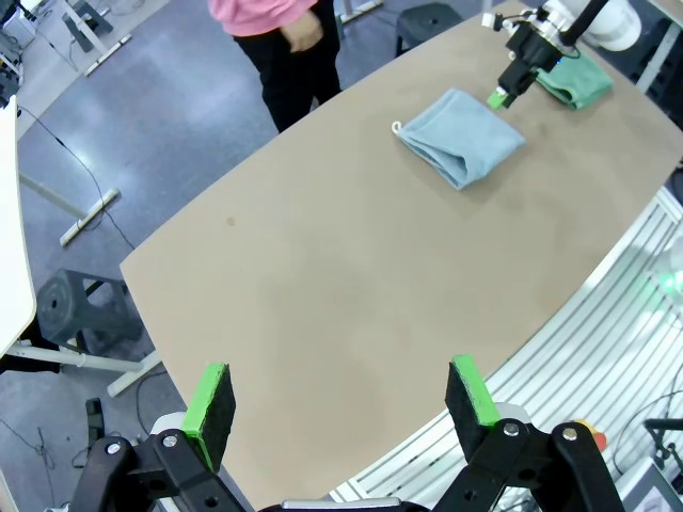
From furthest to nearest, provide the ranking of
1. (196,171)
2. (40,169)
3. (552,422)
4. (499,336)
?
(40,169), (196,171), (552,422), (499,336)

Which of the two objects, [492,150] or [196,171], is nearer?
[492,150]

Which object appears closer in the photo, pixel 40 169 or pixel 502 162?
pixel 502 162

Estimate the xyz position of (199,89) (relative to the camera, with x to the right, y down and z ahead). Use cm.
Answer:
(-86.1, -105.4, 207.7)

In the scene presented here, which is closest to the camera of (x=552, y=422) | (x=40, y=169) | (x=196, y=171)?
(x=552, y=422)

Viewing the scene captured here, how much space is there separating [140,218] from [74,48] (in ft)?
7.971

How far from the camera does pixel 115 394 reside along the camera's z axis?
156.3 cm

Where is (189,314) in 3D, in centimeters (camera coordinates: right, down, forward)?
(-28.0, 9.4, 67.3)

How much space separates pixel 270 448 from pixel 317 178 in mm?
486

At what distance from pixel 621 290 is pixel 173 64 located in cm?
271.1

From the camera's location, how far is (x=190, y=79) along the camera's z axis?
2.121 m

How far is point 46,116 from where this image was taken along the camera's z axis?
238.8 centimetres

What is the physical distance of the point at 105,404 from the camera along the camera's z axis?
5.226 feet

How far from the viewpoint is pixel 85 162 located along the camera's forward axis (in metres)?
2.088

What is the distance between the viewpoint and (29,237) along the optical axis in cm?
201.4

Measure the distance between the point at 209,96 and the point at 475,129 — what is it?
183.8cm

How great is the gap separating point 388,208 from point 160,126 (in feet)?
6.327

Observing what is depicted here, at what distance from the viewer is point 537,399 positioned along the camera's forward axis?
0.652m

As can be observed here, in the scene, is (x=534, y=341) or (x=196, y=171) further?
(x=196, y=171)

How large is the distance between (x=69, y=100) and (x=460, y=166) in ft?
10.343

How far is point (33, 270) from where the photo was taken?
75.60 inches

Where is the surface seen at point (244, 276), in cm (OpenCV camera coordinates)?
(-17.2, 2.4, 67.6)

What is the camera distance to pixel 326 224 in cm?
68.1
